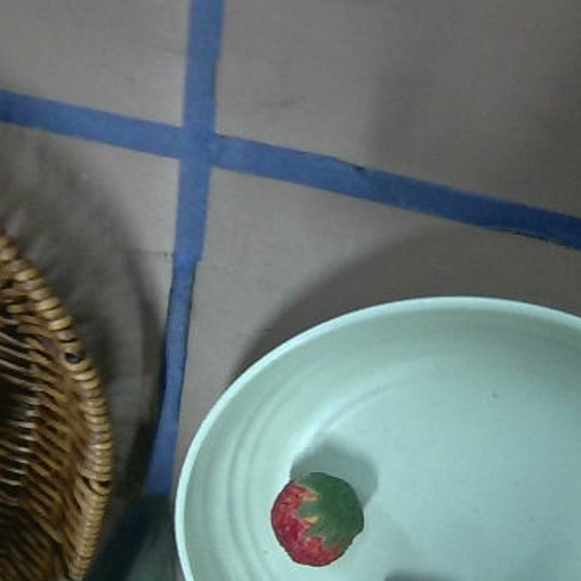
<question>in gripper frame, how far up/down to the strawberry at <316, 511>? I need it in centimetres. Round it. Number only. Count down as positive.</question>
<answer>4</answer>
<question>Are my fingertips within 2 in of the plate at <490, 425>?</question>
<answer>no</answer>
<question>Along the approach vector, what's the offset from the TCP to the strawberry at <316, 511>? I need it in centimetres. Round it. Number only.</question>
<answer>8</answer>
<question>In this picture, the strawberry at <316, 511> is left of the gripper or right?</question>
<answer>left</answer>
